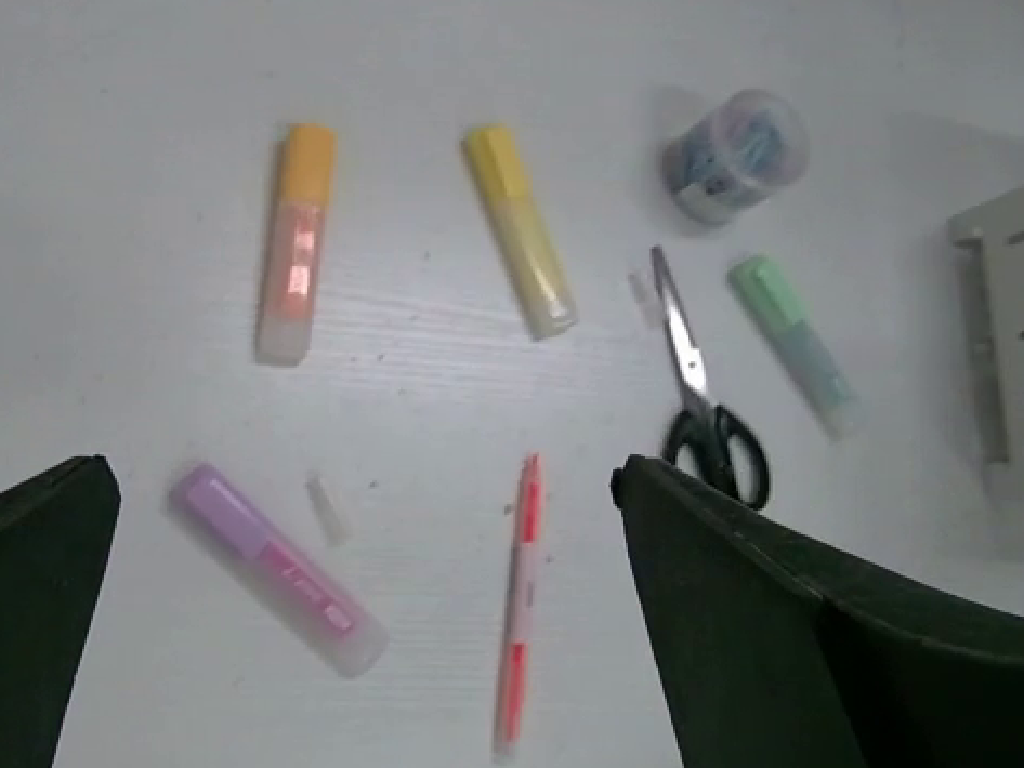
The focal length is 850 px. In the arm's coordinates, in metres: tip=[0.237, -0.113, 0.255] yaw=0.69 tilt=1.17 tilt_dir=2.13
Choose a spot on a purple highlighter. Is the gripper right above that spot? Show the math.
Purple highlighter: pixel (314, 602)
Where the gripper would land: (223, 557)
Offset right in the picture ≈ 0.040 m
Offset up in the picture ≈ -0.020 m
Picture right, in the arm's axes = (cos(yaw), sin(yaw)) = (cos(0.69), sin(0.69)) = (0.771, 0.637)
Picture up, in the arm's axes = (-sin(yaw), cos(yaw)) = (-0.637, 0.771)
Move = offset right · picture right + offset up · picture up = 0.040 · (0.771, 0.637) + (-0.020) · (-0.637, 0.771) = (0.044, 0.010) m
Goal = tip + move = (0.237, -0.113) + (0.044, 0.010) = (0.281, -0.103) m
Distance to move = √(0.044² + 0.010²) = 0.045 m
Lined up (within 0.02 m)? 0.045 ≥ 0.02, so no
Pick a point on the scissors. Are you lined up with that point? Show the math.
Scissors: pixel (704, 429)
Where the gripper would land: (223, 557)
Offset right in the picture ≈ 0.255 m
Offset up in the picture ≈ 0.071 m
Picture right, in the arm's axes = (cos(yaw), sin(yaw)) = (cos(0.69), sin(0.69)) = (0.771, 0.637)
Picture up, in the arm's axes = (-sin(yaw), cos(yaw)) = (-0.637, 0.771)
Move = offset right · picture right + offset up · picture up = 0.255 · (0.771, 0.637) + 0.071 · (-0.637, 0.771) = (0.151, 0.217) m
Goal = tip + move = (0.237, -0.113) + (0.151, 0.217) = (0.388, 0.104) m
Distance to move = √(0.151² + 0.217²) = 0.264 m
Lined up (within 0.02 m)? 0.264 ≥ 0.02, so no
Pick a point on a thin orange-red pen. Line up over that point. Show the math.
Thin orange-red pen: pixel (531, 487)
Where the gripper would land: (223, 557)
Offset right in the picture ≈ 0.151 m
Offset up in the picture ≈ 0.036 m
Picture right, in the arm's axes = (cos(yaw), sin(yaw)) = (cos(0.69), sin(0.69)) = (0.771, 0.637)
Picture up, in the arm's axes = (-sin(yaw), cos(yaw)) = (-0.637, 0.771)
Move = offset right · picture right + offset up · picture up = 0.151 · (0.771, 0.637) + 0.036 · (-0.637, 0.771) = (0.093, 0.124) m
Goal = tip + move = (0.237, -0.113) + (0.093, 0.124) = (0.330, 0.011) m
Distance to move = √(0.093² + 0.124²) = 0.155 m
Already lined up (within 0.02 m)? 0.155 ≥ 0.02, so no
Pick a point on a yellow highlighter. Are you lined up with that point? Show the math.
Yellow highlighter: pixel (496, 165)
Where the gripper would land: (223, 557)
Offset right in the picture ≈ 0.130 m
Offset up in the picture ≈ 0.203 m
Picture right, in the arm's axes = (cos(yaw), sin(yaw)) = (cos(0.69), sin(0.69)) = (0.771, 0.637)
Picture up, in the arm's axes = (-sin(yaw), cos(yaw)) = (-0.637, 0.771)
Move = offset right · picture right + offset up · picture up = 0.130 · (0.771, 0.637) + 0.203 · (-0.637, 0.771) = (-0.029, 0.239) m
Goal = tip + move = (0.237, -0.113) + (-0.029, 0.239) = (0.208, 0.126) m
Distance to move = √((-0.029)² + 0.239²) = 0.241 m
Lined up (within 0.02 m)? 0.241 ≥ 0.02, so no
